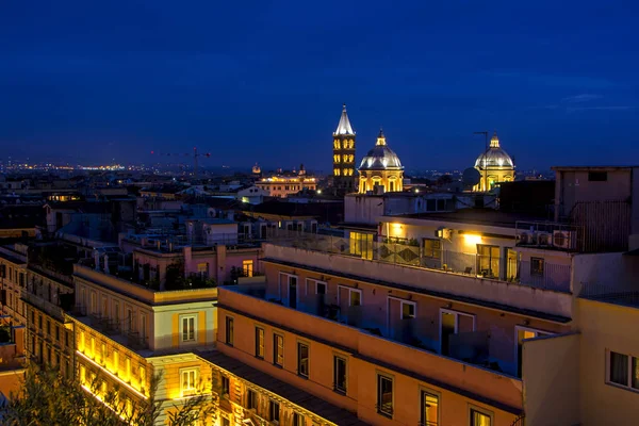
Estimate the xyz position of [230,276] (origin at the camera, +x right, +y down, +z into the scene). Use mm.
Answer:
(-3864, 2753, 33625)

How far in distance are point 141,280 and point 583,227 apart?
2072 centimetres

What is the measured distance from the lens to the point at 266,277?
2669 cm

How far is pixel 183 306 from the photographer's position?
30484mm

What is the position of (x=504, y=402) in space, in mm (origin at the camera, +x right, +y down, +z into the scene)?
(3725, 3811, 15602)

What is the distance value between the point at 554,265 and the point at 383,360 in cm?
467

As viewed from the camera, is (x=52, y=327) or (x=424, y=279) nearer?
(x=424, y=279)

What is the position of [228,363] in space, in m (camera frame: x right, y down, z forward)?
(-3.06, 5.07, 26.03)

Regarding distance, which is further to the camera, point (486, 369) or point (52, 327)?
point (52, 327)

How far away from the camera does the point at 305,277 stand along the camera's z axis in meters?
24.6

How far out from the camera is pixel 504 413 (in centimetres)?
1557

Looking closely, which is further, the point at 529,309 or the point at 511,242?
the point at 511,242

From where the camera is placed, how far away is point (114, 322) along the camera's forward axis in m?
34.2

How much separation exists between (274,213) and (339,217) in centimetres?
781

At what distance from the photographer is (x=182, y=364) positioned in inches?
1199

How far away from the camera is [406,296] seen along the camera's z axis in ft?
66.5

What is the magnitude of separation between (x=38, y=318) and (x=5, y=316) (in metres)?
5.61

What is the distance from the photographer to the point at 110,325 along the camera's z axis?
34531 mm

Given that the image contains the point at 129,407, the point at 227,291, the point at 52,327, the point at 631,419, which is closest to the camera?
the point at 631,419

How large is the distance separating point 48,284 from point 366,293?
27505 mm

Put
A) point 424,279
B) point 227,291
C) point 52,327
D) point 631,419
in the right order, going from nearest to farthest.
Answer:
point 631,419 < point 424,279 < point 227,291 < point 52,327

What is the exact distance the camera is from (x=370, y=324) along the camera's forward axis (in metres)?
21.5

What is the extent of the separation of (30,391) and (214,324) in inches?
634
